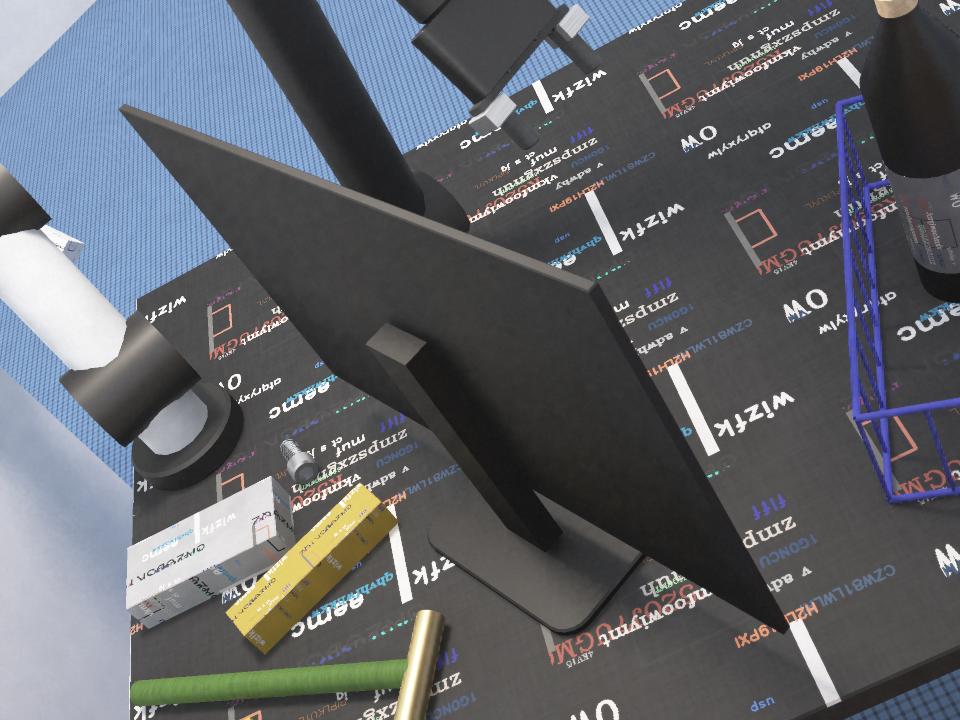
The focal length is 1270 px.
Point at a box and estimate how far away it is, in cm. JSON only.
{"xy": [312, 568], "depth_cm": 123.5}
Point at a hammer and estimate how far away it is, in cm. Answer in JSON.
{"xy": [316, 678], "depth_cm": 116.0}
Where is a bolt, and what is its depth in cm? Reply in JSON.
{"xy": [299, 462], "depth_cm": 135.7}
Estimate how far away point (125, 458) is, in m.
2.637
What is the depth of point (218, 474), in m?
1.456
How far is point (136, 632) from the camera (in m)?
1.345
